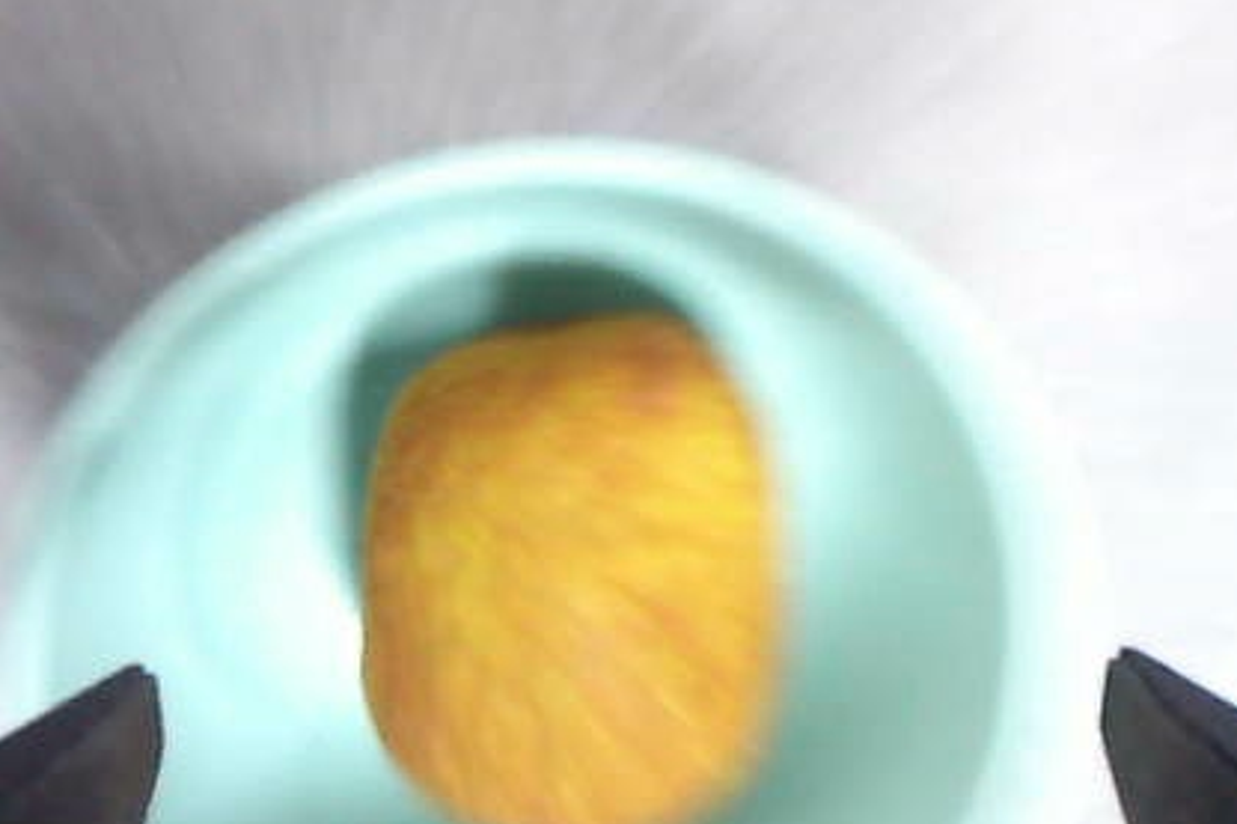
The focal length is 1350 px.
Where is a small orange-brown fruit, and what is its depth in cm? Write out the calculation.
Pixel: (572, 554)
Endpoints: (367, 586), (777, 586)
Size in pixels = 777 - 367 = 410 px
True size ~ 5.5 cm
Distance = focal length * true size / size in pixels = 1350 * 5.5 / 410 = 18.1 cm
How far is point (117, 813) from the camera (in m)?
0.113
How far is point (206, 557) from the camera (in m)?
0.191
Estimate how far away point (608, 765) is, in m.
0.171
